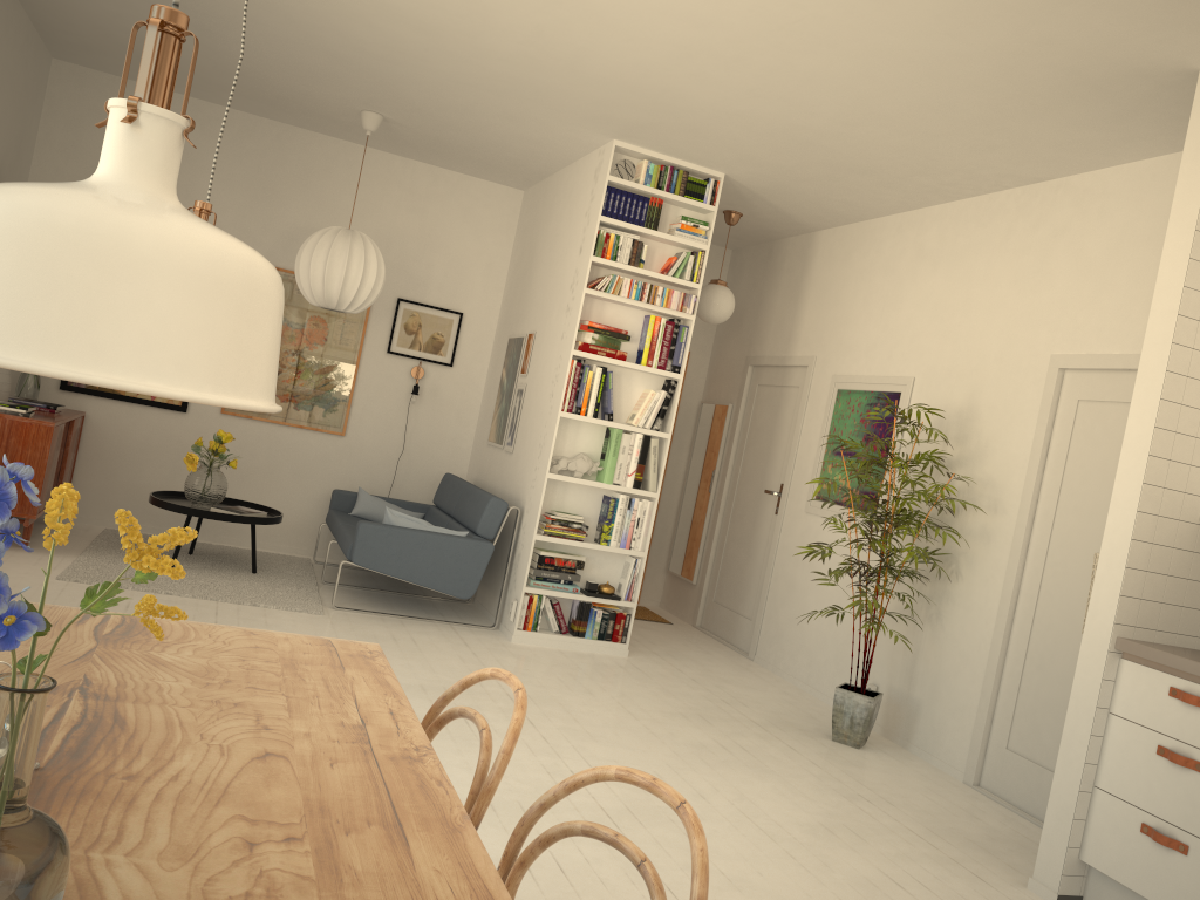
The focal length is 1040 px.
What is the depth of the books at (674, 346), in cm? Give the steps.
Edge pixels: (678, 322), (669, 371)
Physical span ≈ 29.3 cm
Span in the image = √((678 - 669)² + (371 - 322)²) = 50 px
Distance = focal length · physical span / span in the image = 1040 · 29.3 / 50 = 609.4 cm
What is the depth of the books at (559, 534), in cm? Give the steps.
Edge pixels: (537, 531), (585, 538)
Physical span ≈ 28.4 cm
Span in the image = √((585 - 537)² + (538 - 531)²) = 49 px
Distance = focal length · physical span / span in the image = 1040 · 28.4 / 49 = 602.8 cm
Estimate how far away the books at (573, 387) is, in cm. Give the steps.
Edge pixels: (579, 360), (568, 412)
Physical span ≈ 30.6 cm
Span in the image = √((579 - 568)² + (412 - 360)²) = 53 px
Distance = focal length · physical span / span in the image = 1040 · 30.6 / 53 = 600.5 cm
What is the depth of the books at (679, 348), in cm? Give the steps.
Edge pixels: (685, 325), (674, 372)
Physical span ≈ 28.6 cm
Span in the image = √((685 - 674)² + (372 - 325)²) = 48 px
Distance = focal length · physical span / span in the image = 1040 · 28.6 / 48 = 619.7 cm
